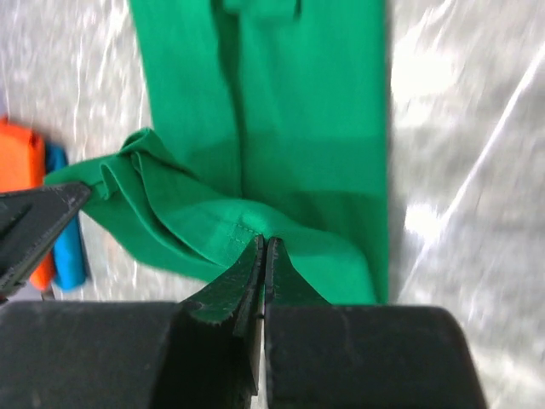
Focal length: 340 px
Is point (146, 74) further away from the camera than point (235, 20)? Yes.
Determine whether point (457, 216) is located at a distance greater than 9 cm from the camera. Yes.
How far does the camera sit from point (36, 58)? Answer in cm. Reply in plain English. About 44.0 cm from the camera.
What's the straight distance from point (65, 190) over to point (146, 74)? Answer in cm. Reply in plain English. It's about 12.9 cm.
